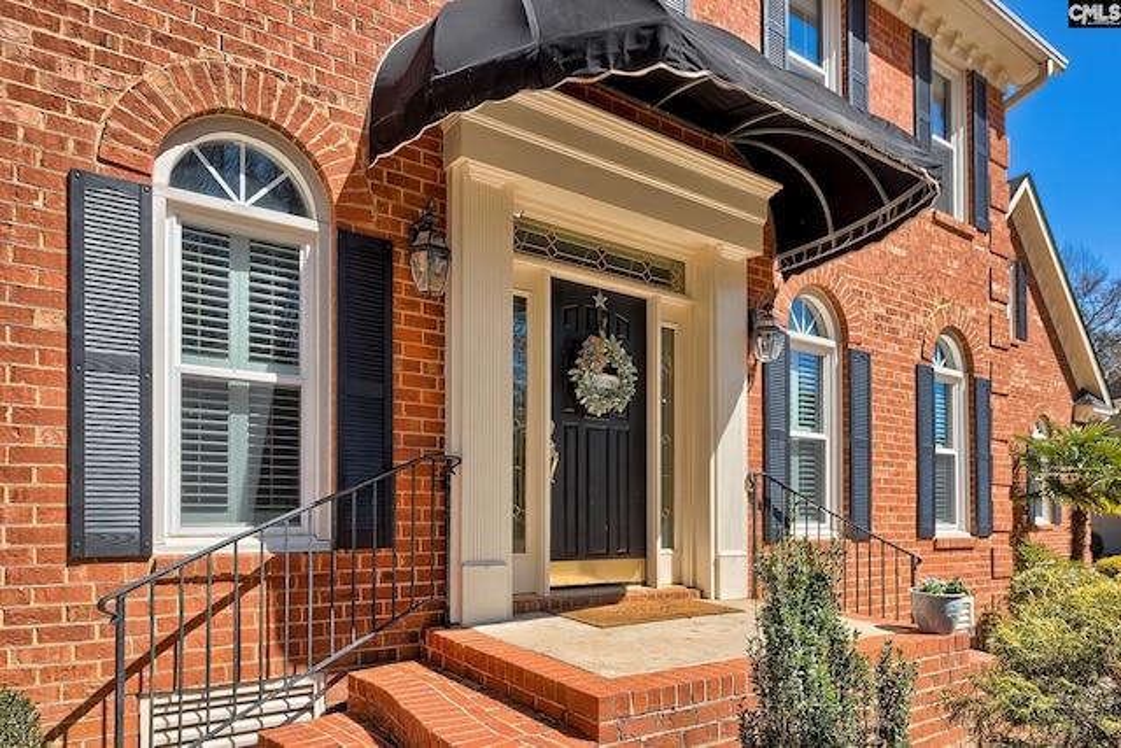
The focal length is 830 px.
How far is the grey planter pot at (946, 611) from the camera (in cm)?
495.3
